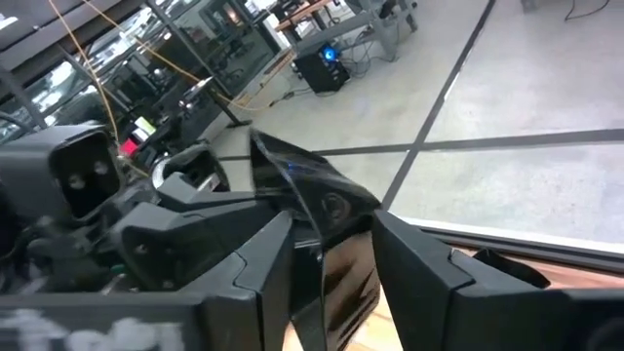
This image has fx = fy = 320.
1. How much distance separates the camera from the spot at column 538, row 73?
The spot at column 538, row 73 is at a depth of 191 centimeters.
2. How far into the scene is the spot at column 566, row 185, counting from the camera?
The distance between the camera and the spot at column 566, row 185 comes out to 133 centimeters.
3. Report the depth value at the spot at column 438, row 55.
From the lens, the spot at column 438, row 55 is about 286 centimeters away.
